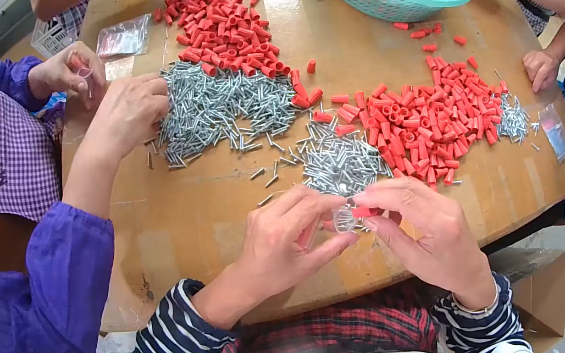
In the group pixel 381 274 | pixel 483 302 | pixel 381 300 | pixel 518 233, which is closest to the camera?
pixel 483 302

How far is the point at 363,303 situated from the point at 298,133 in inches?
9.54

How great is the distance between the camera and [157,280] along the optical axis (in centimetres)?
31.7

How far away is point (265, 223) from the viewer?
243 millimetres

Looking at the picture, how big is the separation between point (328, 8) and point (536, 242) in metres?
1.674

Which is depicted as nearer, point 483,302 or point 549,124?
point 483,302

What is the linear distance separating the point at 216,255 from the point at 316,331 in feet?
0.506

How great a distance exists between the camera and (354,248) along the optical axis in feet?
1.057

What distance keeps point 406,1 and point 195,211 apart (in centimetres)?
38.2

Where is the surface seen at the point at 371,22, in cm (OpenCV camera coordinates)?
(13.0, -24.1, 37.8)

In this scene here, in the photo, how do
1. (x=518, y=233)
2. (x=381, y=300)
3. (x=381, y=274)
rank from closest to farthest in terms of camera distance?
(x=381, y=274)
(x=381, y=300)
(x=518, y=233)

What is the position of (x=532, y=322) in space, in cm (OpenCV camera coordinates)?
(96.6, 64.0, 69.5)

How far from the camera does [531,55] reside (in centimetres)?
34.4

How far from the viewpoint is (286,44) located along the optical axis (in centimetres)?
37.1

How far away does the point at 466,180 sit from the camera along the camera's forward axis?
0.338 m

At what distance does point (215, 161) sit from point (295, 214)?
147 mm

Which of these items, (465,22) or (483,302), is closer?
(483,302)

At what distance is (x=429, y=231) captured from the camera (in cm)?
18.6

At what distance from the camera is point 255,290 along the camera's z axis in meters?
0.250

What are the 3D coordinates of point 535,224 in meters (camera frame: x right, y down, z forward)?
(0.667, 0.146, 0.527)

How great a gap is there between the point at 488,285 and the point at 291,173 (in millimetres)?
252

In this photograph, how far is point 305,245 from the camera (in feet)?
0.834

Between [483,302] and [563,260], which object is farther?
[563,260]
